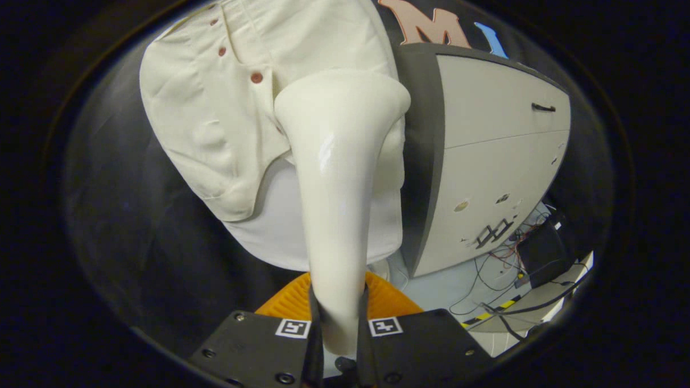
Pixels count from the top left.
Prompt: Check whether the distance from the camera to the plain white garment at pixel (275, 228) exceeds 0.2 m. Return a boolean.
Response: True

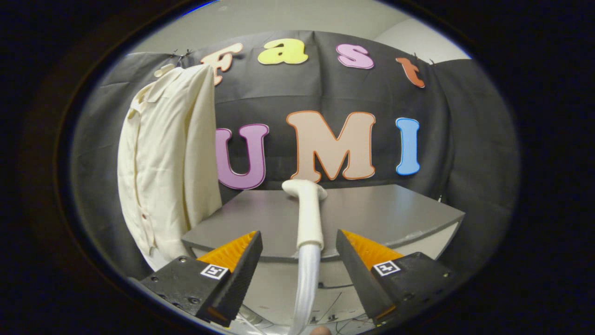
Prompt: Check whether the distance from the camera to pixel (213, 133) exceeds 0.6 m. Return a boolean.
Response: False

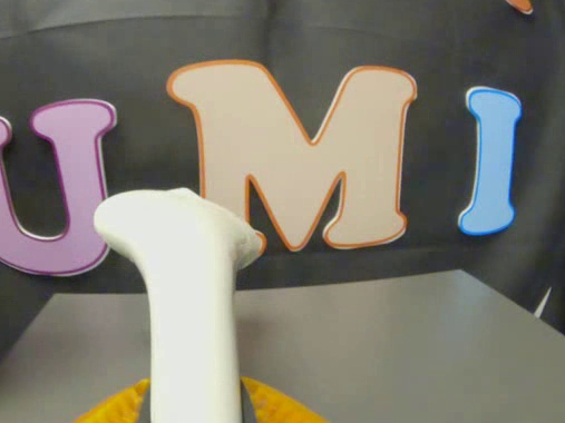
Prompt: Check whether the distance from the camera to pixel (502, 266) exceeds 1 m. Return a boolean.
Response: False

